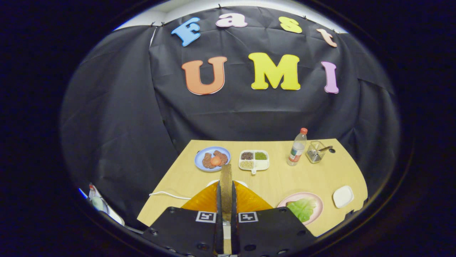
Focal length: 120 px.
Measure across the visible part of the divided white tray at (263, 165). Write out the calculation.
Physical size ~ 15.8 cm
Edges: (238, 161), (269, 161)
Apparent size = 269 - 238 = 31 px
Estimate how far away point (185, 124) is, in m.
0.871
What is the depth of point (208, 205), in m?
0.078
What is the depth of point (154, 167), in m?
0.713
